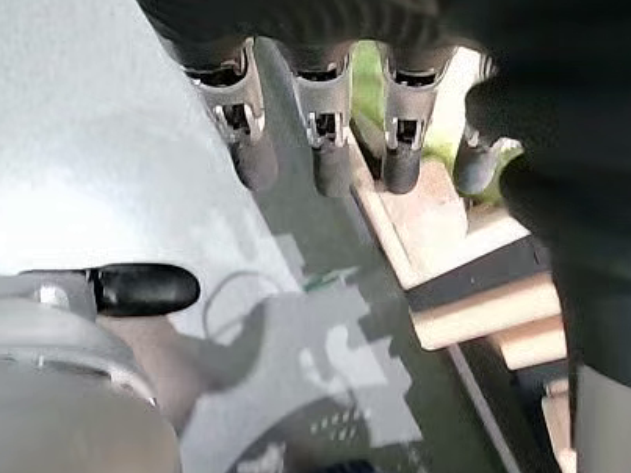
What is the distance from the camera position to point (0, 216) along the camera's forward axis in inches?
25.51

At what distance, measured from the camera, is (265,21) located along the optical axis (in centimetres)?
9.0

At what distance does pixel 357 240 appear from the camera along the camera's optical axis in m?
0.76

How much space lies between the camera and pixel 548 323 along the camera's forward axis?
0.30 metres

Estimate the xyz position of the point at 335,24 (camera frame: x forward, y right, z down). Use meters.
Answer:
(0.086, 0.004, -0.034)

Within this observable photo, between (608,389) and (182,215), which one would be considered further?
(182,215)

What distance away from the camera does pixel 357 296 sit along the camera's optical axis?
748mm

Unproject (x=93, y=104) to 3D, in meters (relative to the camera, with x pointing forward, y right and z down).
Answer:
(0.693, -0.279, -0.163)

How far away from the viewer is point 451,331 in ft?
0.98

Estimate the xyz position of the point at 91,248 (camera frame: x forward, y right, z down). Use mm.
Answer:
(668, -283, 19)

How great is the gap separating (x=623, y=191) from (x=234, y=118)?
0.13 m

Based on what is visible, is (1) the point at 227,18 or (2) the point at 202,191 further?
(2) the point at 202,191

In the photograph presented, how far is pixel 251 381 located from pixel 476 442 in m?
0.39

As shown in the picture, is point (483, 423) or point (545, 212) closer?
point (545, 212)

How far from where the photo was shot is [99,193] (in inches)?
26.77

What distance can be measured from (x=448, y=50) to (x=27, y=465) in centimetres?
16.0

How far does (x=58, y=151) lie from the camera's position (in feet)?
2.21

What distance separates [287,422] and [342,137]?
604mm

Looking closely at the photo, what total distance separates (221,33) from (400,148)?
0.267 ft

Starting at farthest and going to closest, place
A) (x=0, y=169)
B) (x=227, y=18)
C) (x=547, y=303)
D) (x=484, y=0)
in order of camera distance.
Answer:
(x=0, y=169), (x=547, y=303), (x=227, y=18), (x=484, y=0)

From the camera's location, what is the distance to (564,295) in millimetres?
63

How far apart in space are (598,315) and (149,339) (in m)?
0.67

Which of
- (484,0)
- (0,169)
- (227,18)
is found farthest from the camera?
(0,169)
